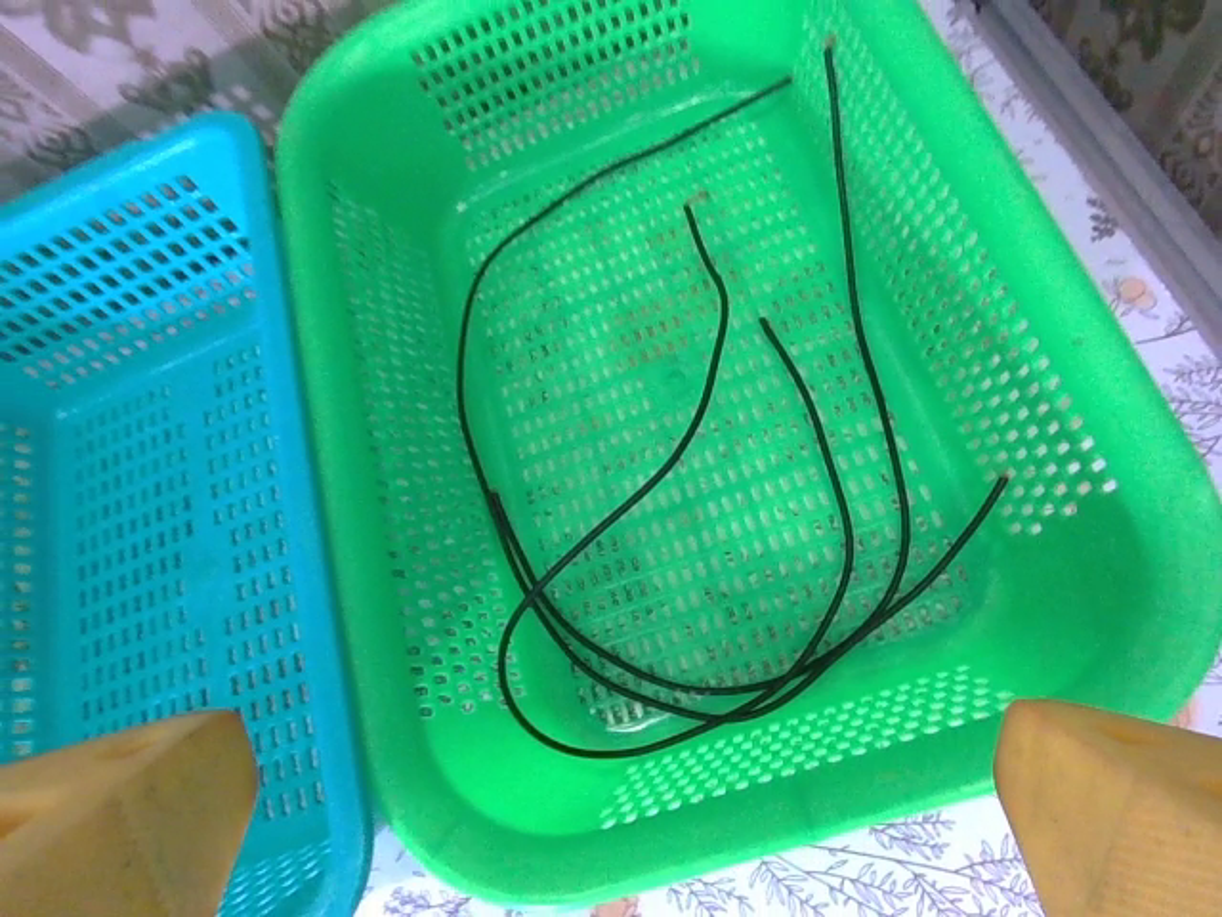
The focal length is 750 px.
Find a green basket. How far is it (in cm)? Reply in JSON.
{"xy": [451, 115], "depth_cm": 38.0}
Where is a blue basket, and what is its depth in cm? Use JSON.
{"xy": [167, 587], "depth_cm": 39.4}
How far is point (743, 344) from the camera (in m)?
0.350
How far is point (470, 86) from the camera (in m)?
0.371
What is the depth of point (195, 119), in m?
0.343
